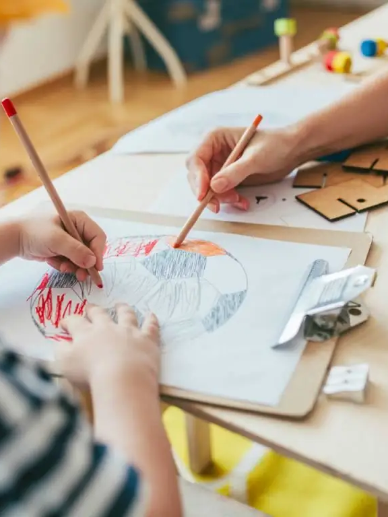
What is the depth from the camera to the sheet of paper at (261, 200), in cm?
78.8
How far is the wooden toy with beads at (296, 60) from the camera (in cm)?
119.5
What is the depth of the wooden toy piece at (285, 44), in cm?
118.9
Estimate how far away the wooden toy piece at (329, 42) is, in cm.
119.6
